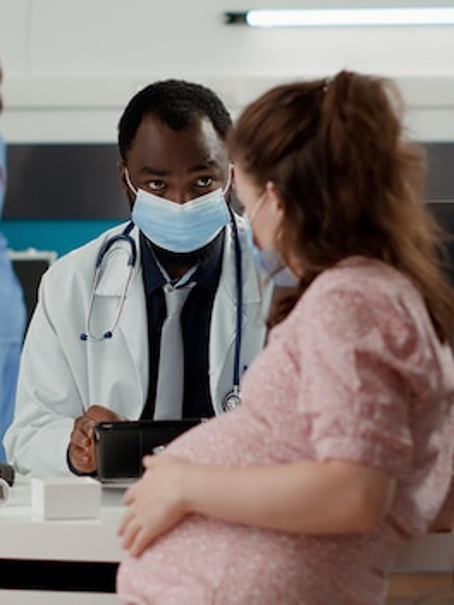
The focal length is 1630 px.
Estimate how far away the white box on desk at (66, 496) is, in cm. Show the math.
Edges: (31, 499), (102, 498)
True size ≈ 8.8 cm
Apparent size = √((102 - 31)² + (499 - 498)²) = 71 px
Depth = focal length · true size / apparent size = 1630 · 8.8 / 71 = 202.0 cm
